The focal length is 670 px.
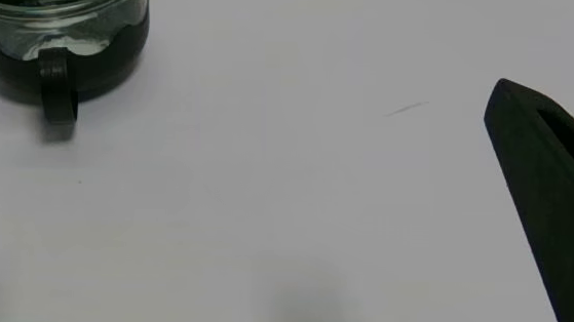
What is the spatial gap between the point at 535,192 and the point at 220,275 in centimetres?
14.0

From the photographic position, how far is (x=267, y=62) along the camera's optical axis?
33.6cm

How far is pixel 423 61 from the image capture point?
0.347 m

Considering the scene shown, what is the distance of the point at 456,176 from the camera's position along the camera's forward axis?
29.3 centimetres

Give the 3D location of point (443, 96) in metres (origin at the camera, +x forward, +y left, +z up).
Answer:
(0.329, -0.071, 0.030)

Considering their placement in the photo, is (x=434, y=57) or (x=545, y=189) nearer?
(x=545, y=189)

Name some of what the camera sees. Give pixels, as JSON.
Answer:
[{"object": "glass cup", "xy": [53, 8]}]

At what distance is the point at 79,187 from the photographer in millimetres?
267

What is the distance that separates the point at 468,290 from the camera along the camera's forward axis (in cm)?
25.4

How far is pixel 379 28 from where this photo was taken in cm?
36.3

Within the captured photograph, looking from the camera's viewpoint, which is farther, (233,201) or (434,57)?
(434,57)

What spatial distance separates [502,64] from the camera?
0.350 m

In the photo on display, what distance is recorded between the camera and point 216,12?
1.192 feet

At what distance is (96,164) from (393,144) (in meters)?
0.129

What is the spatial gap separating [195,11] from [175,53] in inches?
1.53

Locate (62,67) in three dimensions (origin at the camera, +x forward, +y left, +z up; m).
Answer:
(0.265, 0.093, 0.039)

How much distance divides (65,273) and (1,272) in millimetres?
24

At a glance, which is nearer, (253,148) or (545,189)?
(545,189)
